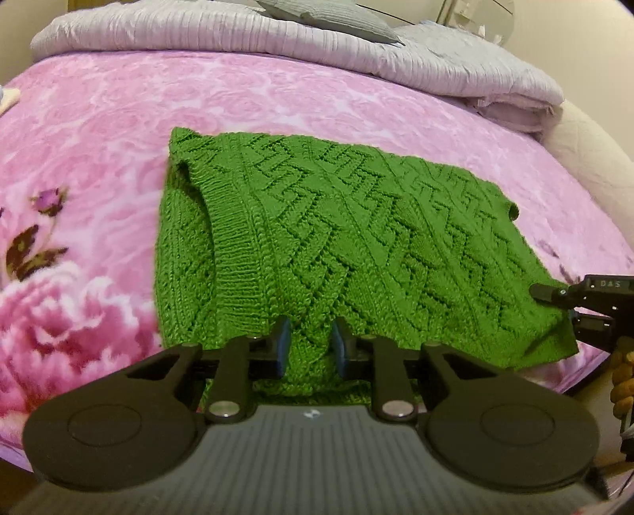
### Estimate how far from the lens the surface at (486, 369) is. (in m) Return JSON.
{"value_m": 0.075}

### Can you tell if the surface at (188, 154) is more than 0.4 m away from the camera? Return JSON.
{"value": false}

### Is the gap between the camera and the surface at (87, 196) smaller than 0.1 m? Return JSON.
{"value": false}

